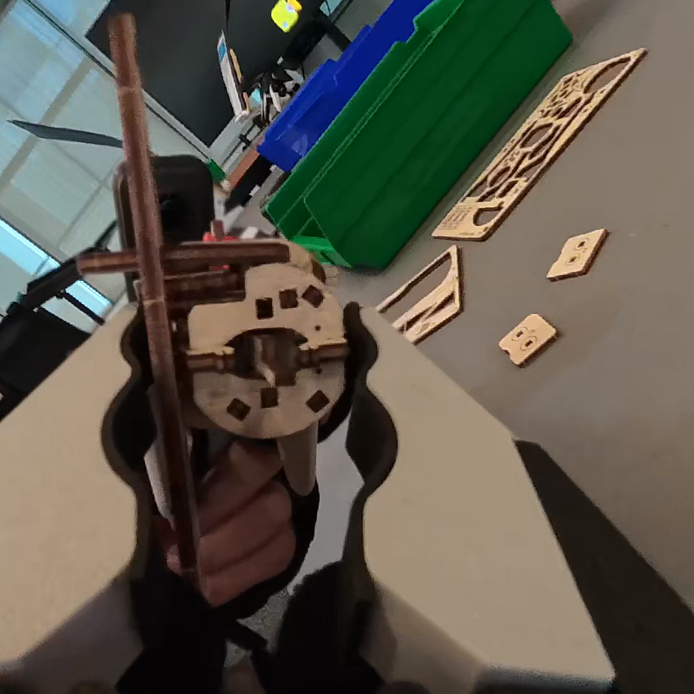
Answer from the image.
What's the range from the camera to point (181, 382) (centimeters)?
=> Its depth is about 12cm.
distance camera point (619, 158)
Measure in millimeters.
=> It's about 395mm away.
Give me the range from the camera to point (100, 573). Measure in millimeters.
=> Maybe 67mm.
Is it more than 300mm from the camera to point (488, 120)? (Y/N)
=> Y.
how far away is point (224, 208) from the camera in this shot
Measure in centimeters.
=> Looks like 209cm.
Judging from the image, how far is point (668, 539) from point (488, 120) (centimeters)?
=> Just about 46cm.
